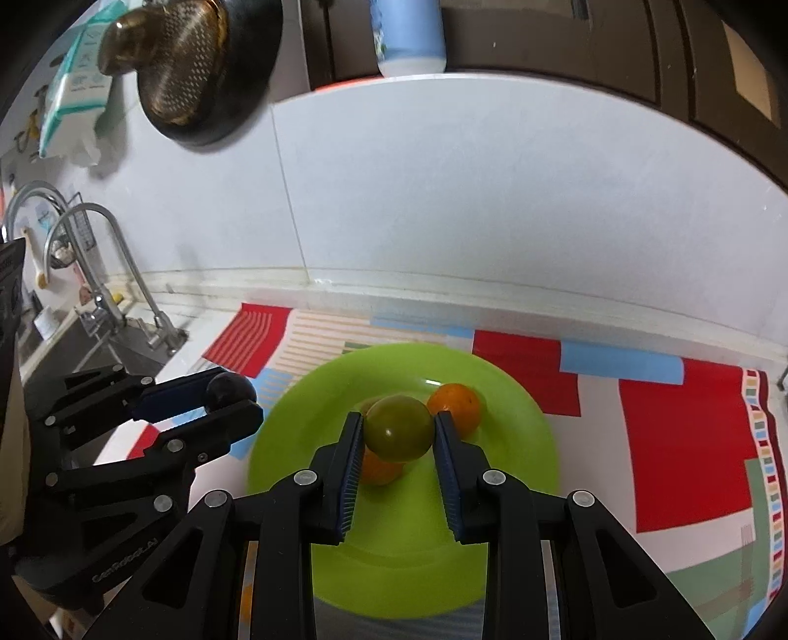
Which of the tap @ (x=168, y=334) or the green fruit @ (x=398, y=425) would come nearer the other if slid leftward in the camera's view? Format: JSON
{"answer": "the green fruit"}
Between the green fruit @ (x=398, y=425) and the tap, which has the smaller pixel column number, counting from the image's left edge: the green fruit @ (x=398, y=425) or the tap? Format: JSON
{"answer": "the tap"}
Would the camera flash's light be weaker by the time it reached the tap than at the green fruit @ (x=398, y=425)? Format: JSON
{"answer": "yes"}
Which statement about distance from the camera is true: the green fruit @ (x=398, y=425) is nearer or the tap is nearer? Format: JSON
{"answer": "the green fruit is nearer"}
